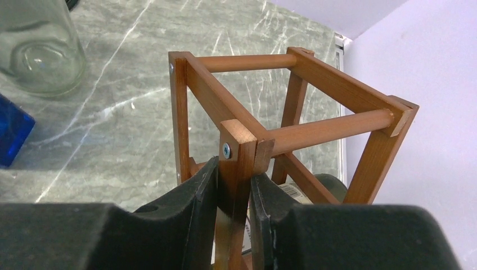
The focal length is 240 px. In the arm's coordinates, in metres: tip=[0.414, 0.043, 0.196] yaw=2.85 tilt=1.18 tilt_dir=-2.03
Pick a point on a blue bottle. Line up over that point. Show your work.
Blue bottle: at (17, 122)
Spot straight below the gripper: (233, 164)
Error right in the image ≈ -0.172 m
Error up in the image ≈ 0.052 m
Image right, in the arm's axes = (cos(yaw), sin(yaw)) = (cos(2.85), sin(2.85)) = (-0.958, 0.287)
Image up, in the arm's axes = (-sin(yaw), cos(yaw)) = (-0.287, -0.958)
Move = error right * image right + error up * image up = -0.172 * (-0.958, 0.287) + 0.052 * (-0.287, -0.958) = (0.150, -0.099) m
Target = tip + move = (0.414, 0.043) + (0.150, -0.099) = (0.564, -0.056) m
Length of the move = sqrt(0.150^2 + (-0.099)^2) = 0.180 m
Lined up already (within 0.02 m)? 0.180 >= 0.02, so no
